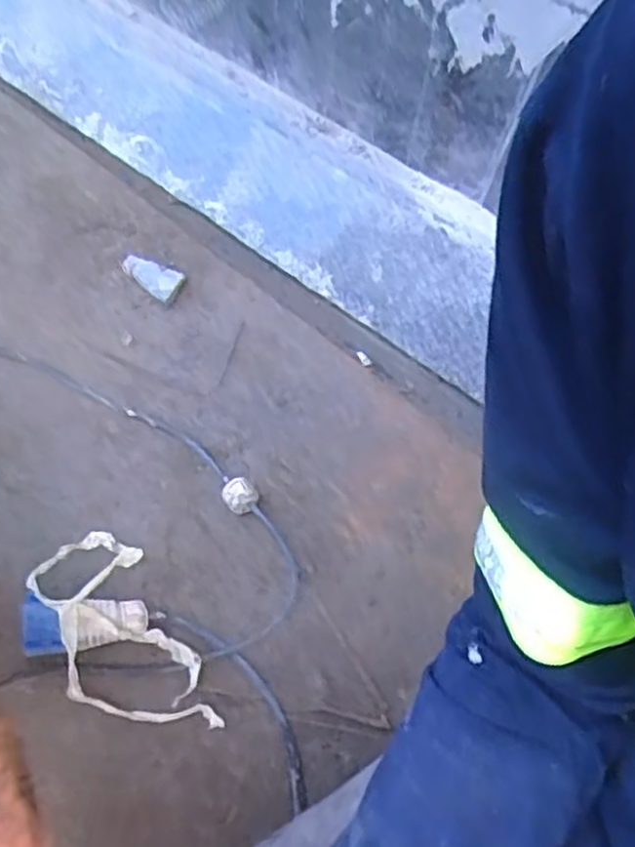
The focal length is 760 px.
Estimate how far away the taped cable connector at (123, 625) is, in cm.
75.7
